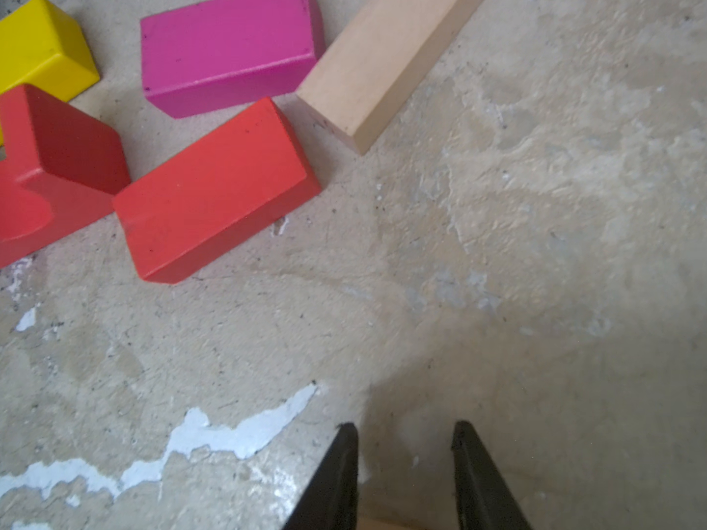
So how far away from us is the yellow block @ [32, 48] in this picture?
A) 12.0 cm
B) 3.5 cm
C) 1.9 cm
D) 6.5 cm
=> A)
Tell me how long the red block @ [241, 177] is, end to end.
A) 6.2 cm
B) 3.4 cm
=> A)
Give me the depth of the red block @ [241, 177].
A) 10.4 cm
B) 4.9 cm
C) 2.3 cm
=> A)
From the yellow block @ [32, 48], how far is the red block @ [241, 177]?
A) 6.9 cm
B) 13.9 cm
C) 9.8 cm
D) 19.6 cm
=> C)
